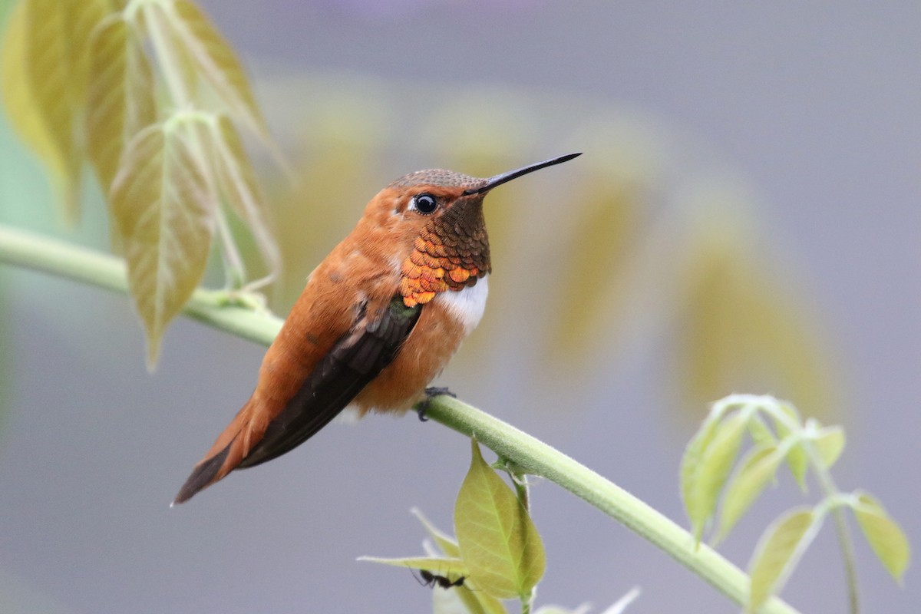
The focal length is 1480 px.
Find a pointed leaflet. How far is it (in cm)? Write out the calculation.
Position in the image: (163, 224)
Endpoints: (152, 368), (163, 124)
Apparent span = sqrt((163 - 152)^2 + (368 - 124)^2) = 244 px
True span ≈ 3.4 cm
Depth = focal length * true span / apparent span = 1480 * 3.4 / 244 = 20.6 cm
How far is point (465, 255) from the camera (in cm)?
21.1
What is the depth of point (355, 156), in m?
0.306
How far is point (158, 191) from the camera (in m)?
0.208
